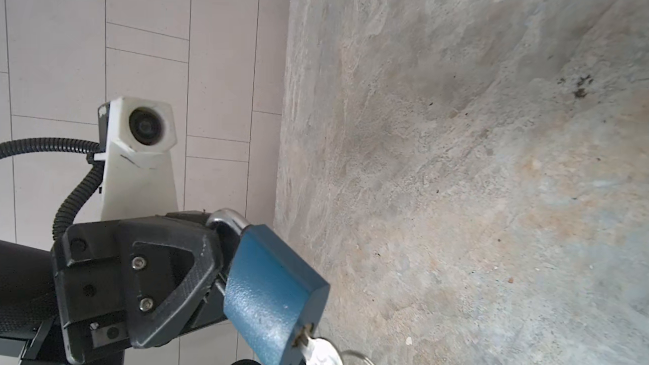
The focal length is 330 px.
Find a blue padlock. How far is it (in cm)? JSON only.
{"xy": [274, 296], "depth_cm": 12.3}
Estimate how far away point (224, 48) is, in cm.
64.3
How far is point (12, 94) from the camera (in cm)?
53.4
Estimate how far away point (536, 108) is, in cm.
20.4
